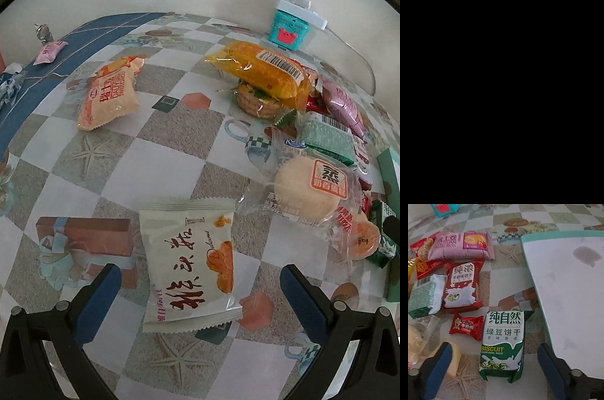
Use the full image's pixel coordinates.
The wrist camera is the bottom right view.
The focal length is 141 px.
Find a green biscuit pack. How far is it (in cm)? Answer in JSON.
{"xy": [502, 344], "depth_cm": 13.0}
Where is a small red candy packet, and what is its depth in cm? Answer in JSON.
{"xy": [466, 325], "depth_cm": 15.9}
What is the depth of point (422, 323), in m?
0.149
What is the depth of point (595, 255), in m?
0.181
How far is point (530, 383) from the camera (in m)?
0.128
